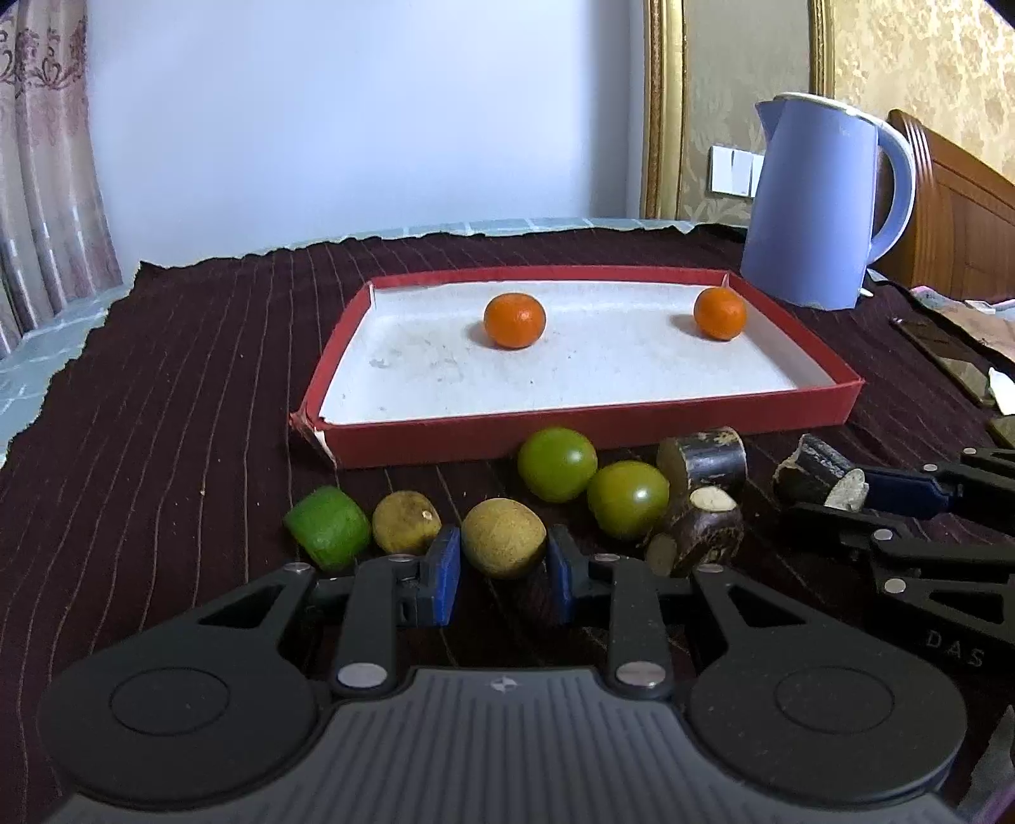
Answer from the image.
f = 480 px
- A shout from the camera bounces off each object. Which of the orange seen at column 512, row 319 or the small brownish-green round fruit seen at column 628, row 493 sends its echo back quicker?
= the small brownish-green round fruit
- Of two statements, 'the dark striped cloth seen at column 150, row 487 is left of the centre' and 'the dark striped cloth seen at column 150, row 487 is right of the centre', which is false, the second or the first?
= the second
